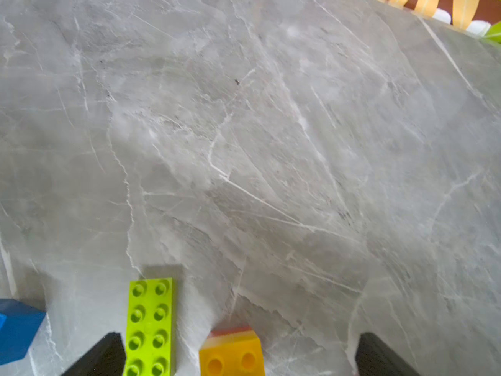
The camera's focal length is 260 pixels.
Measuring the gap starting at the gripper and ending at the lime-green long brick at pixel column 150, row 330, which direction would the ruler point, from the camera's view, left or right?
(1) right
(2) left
(2) left

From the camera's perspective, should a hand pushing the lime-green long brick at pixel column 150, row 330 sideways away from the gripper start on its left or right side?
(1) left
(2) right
(2) right

